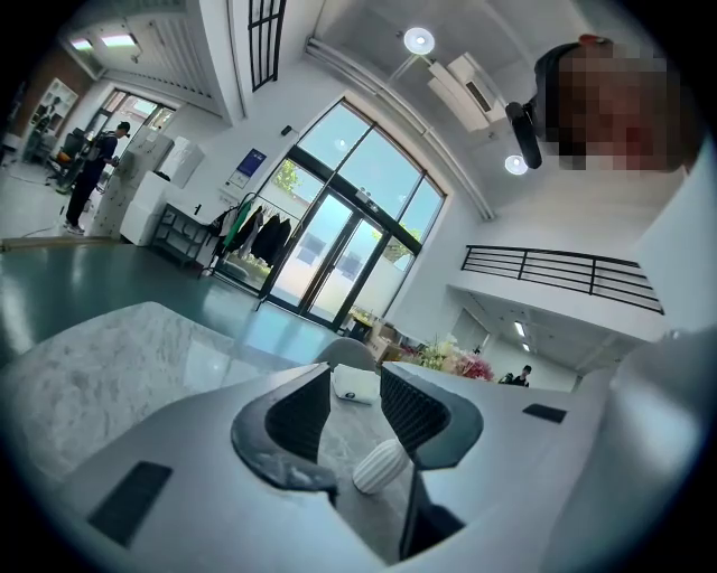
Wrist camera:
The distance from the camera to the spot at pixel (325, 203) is 116.0 in.
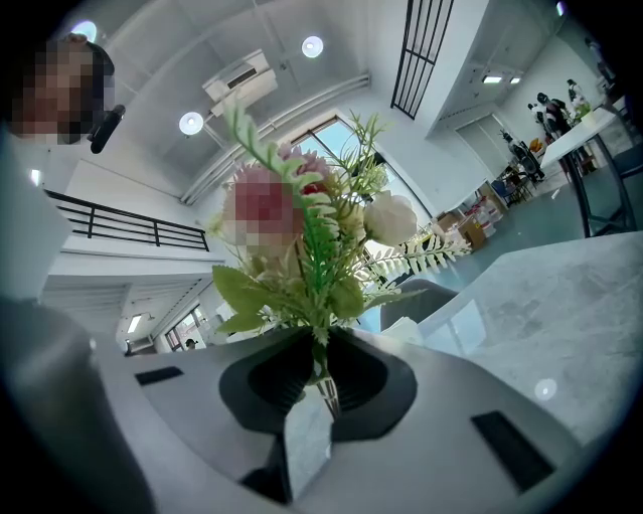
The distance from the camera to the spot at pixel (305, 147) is 135.2 in.
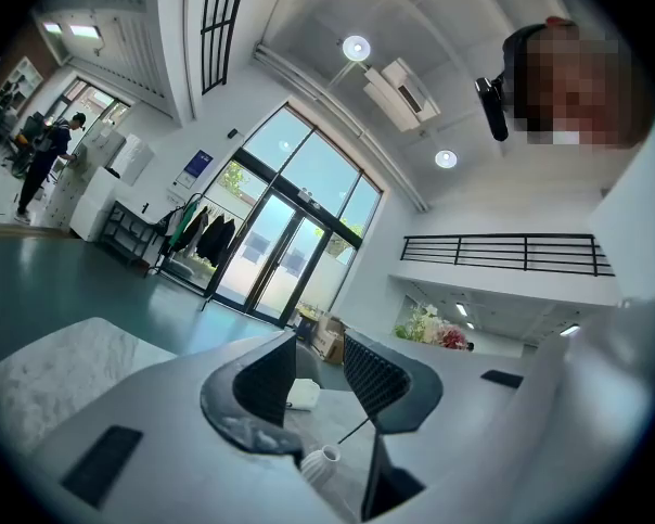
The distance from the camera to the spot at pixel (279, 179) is 116.2 in.
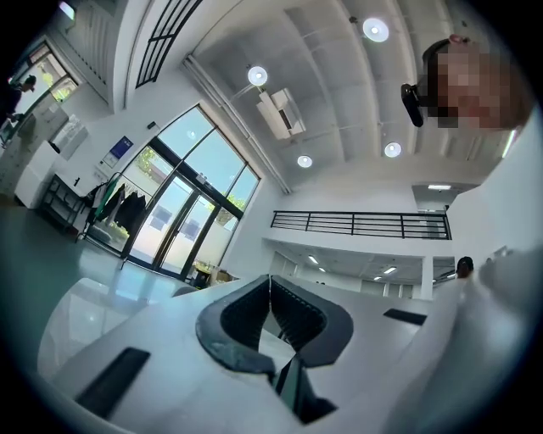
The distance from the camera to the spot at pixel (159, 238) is 96.1 in.
